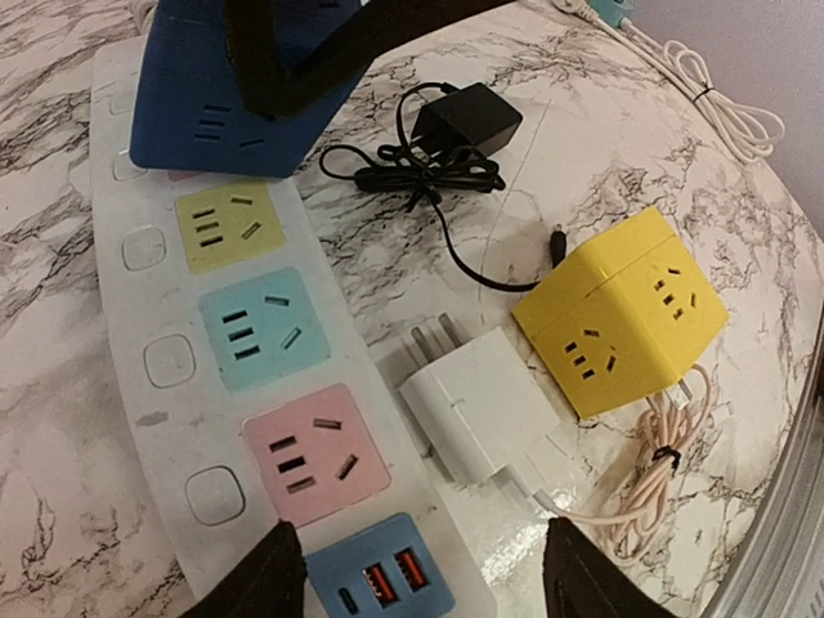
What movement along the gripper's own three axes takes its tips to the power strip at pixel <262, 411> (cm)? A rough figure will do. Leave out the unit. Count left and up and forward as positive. 5, 1, 3
